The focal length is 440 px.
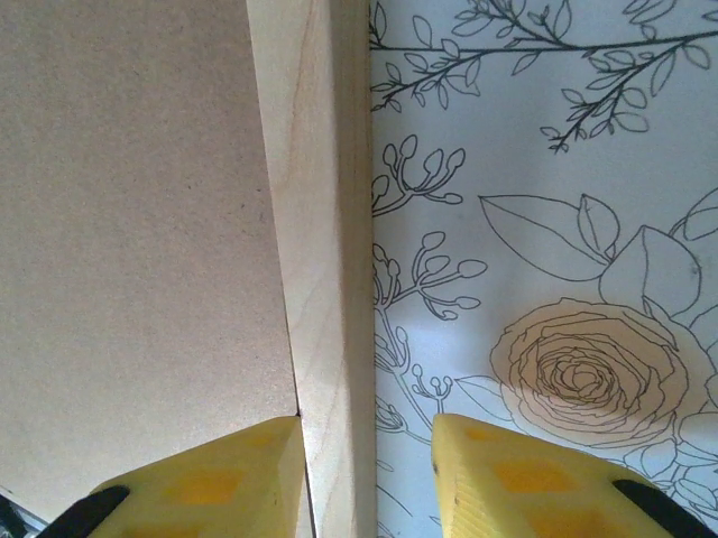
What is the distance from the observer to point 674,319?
7.8 centimetres

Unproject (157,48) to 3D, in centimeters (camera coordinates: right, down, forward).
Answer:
(-4.6, -5.0, 9.8)

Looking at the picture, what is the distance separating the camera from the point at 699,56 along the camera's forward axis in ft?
0.199

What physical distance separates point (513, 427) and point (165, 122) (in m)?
0.112

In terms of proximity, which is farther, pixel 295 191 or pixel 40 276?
pixel 40 276

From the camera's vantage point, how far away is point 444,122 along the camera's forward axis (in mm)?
79

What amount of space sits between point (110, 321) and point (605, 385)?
0.149 metres

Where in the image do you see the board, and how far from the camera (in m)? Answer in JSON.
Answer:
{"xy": [136, 224], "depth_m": 0.125}

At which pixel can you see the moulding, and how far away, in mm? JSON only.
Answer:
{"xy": [327, 224], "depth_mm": 85}

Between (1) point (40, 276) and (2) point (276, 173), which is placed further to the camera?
(1) point (40, 276)

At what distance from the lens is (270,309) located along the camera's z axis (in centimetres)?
11.5

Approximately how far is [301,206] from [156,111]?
51mm

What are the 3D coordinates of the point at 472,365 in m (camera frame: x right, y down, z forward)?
(0.026, 0.023, 0.102)

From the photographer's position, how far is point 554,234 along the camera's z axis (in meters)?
0.080

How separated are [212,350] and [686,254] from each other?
0.388 ft

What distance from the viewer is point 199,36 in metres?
0.092

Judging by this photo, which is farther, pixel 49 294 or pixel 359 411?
pixel 49 294

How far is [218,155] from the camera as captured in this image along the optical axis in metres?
0.103

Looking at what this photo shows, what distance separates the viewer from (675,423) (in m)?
0.087
